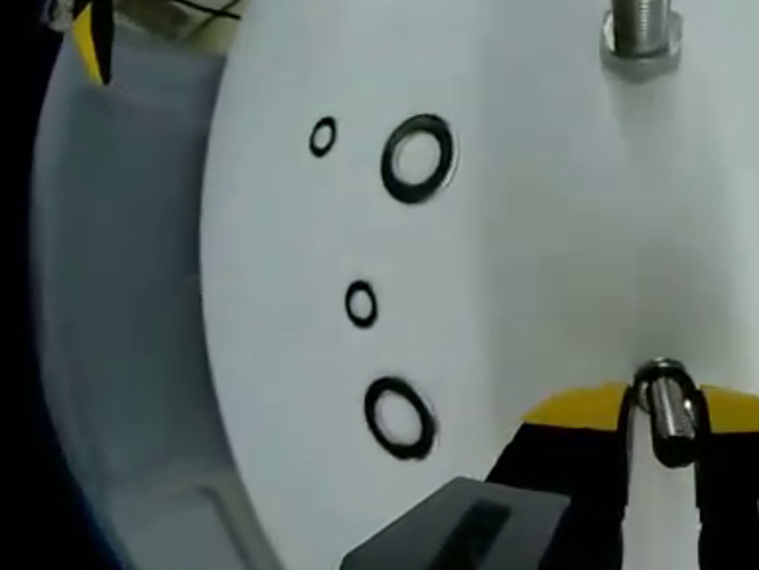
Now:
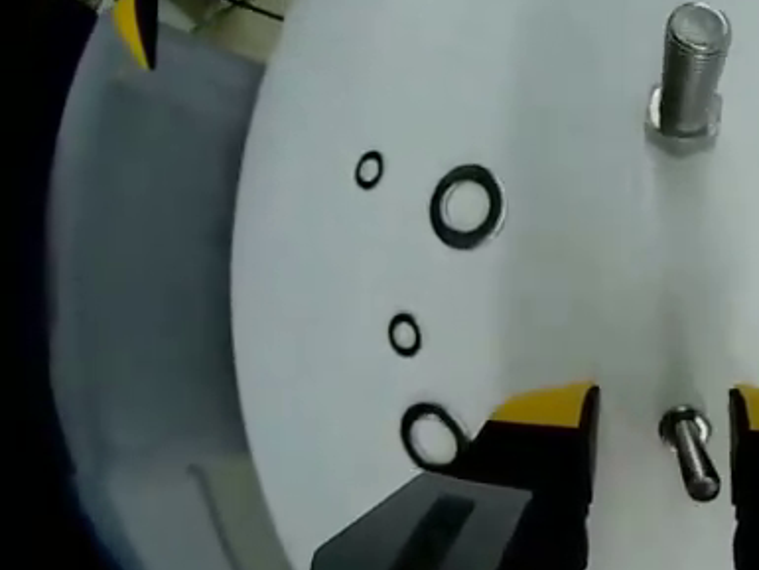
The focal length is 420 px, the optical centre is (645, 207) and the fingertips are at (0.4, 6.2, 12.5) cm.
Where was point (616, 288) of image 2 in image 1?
[581, 230]
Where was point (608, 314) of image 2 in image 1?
[574, 260]
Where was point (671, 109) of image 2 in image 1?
[626, 32]
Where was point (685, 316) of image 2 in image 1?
[660, 254]
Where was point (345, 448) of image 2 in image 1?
[315, 435]
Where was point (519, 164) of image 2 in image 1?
[472, 109]
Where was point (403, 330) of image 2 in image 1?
[359, 299]
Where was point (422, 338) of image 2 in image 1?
[379, 305]
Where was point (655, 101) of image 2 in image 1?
[609, 25]
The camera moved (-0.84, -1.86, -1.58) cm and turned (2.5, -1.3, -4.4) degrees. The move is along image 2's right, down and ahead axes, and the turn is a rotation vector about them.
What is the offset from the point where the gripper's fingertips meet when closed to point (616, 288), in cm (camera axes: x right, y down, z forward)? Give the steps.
Same point in image 1: (581, 230)
Lens distortion: small
Without the rotation = (581, 230) rotated by (-2.5, 1.3, 4.4) degrees = (588, 244)
Disparity in y = 244 − 288 = -44 px
Pixels from centre = 244 − 207 = 37 px
Depth = (focal length × move down − pixels from centre × move ahead) ÷ disparity = (420 × (-1.86) − 37 × (-1.58)) ÷ (-44) = (-781.2 − (-58.46)) ÷ (-44) = -722.74 ÷ (-44) = 16.4 cm
Right of the camera = (x − centre x) × depth ÷ focal length = (616 − 645) × 16.4 ÷ 420 = -1.1 cm
Down from the camera = (y − centre y) × depth ÷ focal length = (288 − 207) × 16.4 ÷ 420 = 3.2 cm
Offset = (right, down, depth) − fingertips = (-1.1, 3.2, 16.4) − (0.4, 6.2, 12.5) = (-1.5, -3.0, 3.9) cm
Would closing now pinch that exact spot? no
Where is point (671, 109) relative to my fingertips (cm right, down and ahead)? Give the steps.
Same point in image 1: (626, 32)
Lens distortion: too large to triangulate
Depth by eye ≈ 14.7 cm
Right of the camera = (x − centre x) × depth ÷ focal length = (671 − 645) × 14.7 ÷ 420 = 0.9 cm
Down from the camera = (y − centre y) × depth ÷ focal length = (109 − 207) × 14.7 ÷ 420 = -3.4 cm
Offset = (right, down, depth) − fingertips = (0.9, -3.4, 14.7) − (0.4, 6.2, 12.5) = (0.5, -9.6, 2.2) cm
Would closing now pinch that exact spot? no
